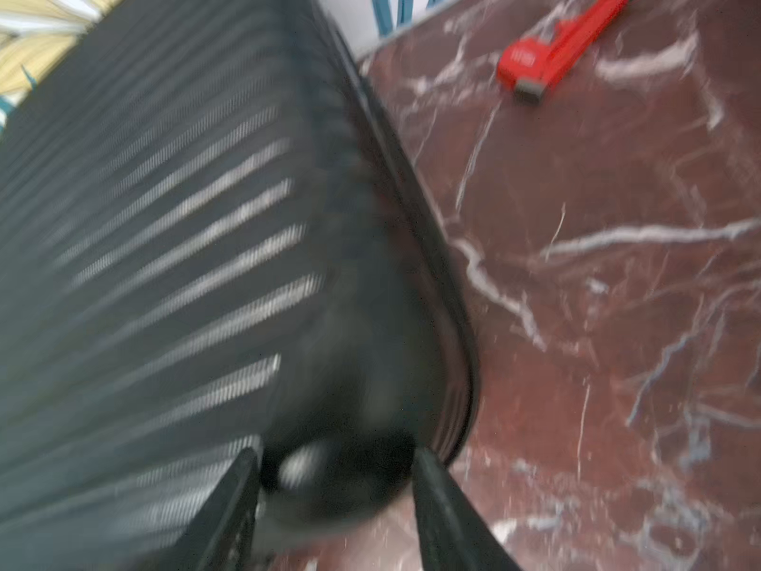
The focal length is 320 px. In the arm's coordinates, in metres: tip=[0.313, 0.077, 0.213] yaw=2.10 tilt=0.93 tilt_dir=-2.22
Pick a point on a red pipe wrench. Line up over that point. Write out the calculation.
Red pipe wrench: pixel (533, 64)
Going straight down, the gripper lands at: (448, 434)
Error right in the image ≈ 0.115 m
Error up in the image ≈ 0.302 m
Image right, in the arm's axes = (cos(yaw), sin(yaw)) = (cos(2.10), sin(2.10)) = (-0.505, 0.863)
Image up, in the arm's axes = (-sin(yaw), cos(yaw)) = (-0.863, -0.505)
Move = error right · image right + error up · image up = 0.115 · (-0.505, 0.863) + 0.302 · (-0.863, -0.505) = (-0.319, -0.053) m
New position = tip + move = (0.313, 0.077) + (-0.319, -0.053) = (-0.006, 0.024) m
Distance to move = √((-0.319)² + (-0.053)²) = 0.323 m
Lined up already (within 0.02 m)? 0.323 ≥ 0.02, so no
